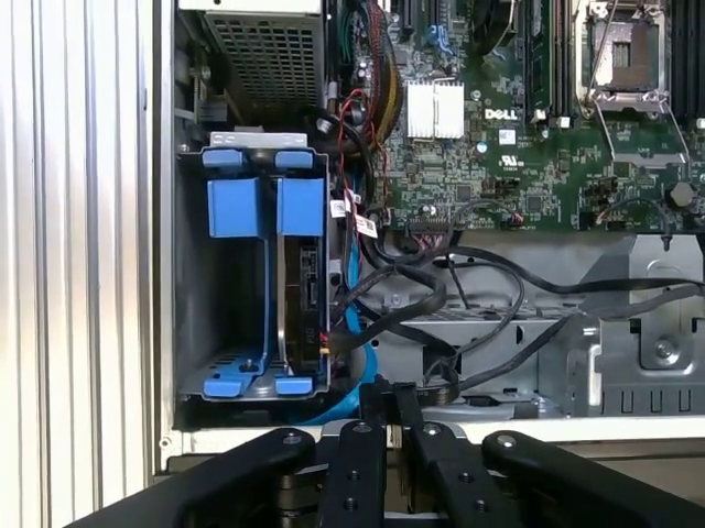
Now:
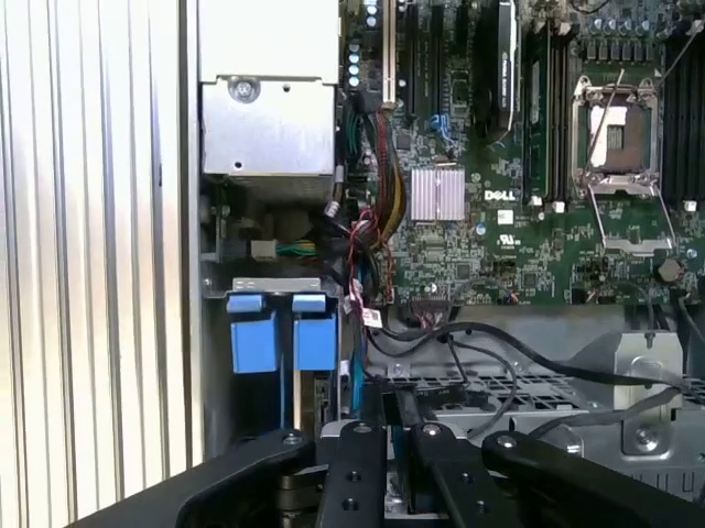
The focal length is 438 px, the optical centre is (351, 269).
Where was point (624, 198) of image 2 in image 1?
[632, 119]
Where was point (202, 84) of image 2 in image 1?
out of view
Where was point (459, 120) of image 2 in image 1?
[458, 36]
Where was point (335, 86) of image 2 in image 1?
out of view
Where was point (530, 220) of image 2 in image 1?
[533, 140]
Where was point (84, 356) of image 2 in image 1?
[61, 285]
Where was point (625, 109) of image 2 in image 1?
[631, 25]
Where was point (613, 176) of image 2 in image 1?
[619, 94]
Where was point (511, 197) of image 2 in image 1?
[513, 116]
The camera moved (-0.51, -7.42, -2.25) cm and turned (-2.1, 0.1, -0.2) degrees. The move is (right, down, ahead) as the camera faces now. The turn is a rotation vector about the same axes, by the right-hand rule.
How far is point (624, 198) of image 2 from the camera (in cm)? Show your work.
Match in image 1: (632, 119)
Lens distortion: small
Corrected for the turn = (632, 119) rotated by (2.1, -0.1, 0.2) degrees = (635, 102)
Disparity in y = 102 - 198 = -96 px
Pixels from centre = 102 - 269 = -167 px
Depth = (focal length × move down - pixels from centre × move ahead) / disparity = (438 × (-7.42) - (-167) × (-2.25)) / (-96) = (-3249.96 - 375.75) / (-96) = -3625.71 / (-96) = 37.8 cm
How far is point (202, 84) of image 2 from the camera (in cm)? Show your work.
Match in image 1: out of view, so can't triangulate
Estimated depth ≈ 20.3 cm
